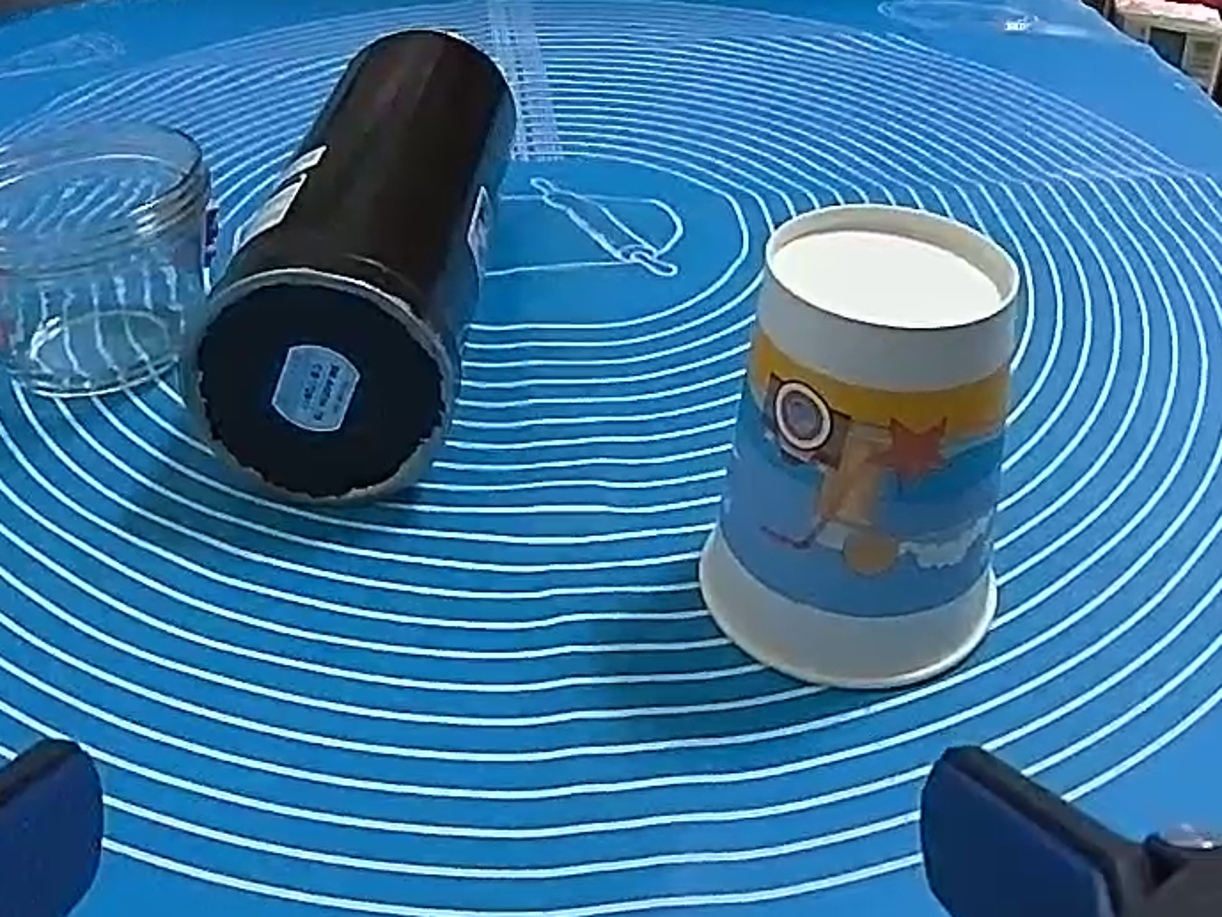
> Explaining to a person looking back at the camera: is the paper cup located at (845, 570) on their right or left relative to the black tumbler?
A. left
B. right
A
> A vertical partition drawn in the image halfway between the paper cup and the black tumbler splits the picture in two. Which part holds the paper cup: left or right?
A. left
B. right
B
